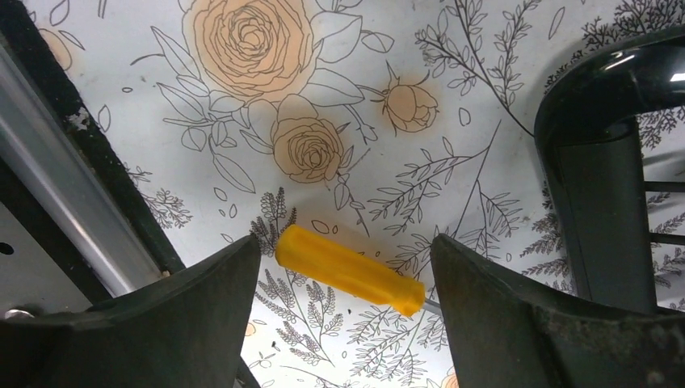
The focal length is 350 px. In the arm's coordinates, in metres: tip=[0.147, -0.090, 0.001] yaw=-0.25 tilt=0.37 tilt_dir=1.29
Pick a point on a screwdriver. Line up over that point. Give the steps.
Screwdriver: pixel (310, 255)
Spot straight below the gripper: (344, 240)
Gap right in the image ≈ -0.014 m
Gap up in the image ≈ 0.001 m
Image right, in the arm's axes = (cos(yaw), sin(yaw)) = (cos(-0.25), sin(-0.25)) = (0.969, -0.247)
Image up, in the arm's axes = (-sin(yaw), cos(yaw)) = (0.247, 0.969)
Move = gap right · image right + gap up · image up = -0.014 · (0.969, -0.247) + 0.001 · (0.247, 0.969) = (-0.013, 0.004) m
Target = tip + move = (0.147, -0.090) + (-0.013, 0.004) = (0.134, -0.086) m
Length of the move = √((-0.013)² + 0.004²) = 0.014 m
Lined up before the move (within 0.02 m)? 0.014 < 0.02, so yes
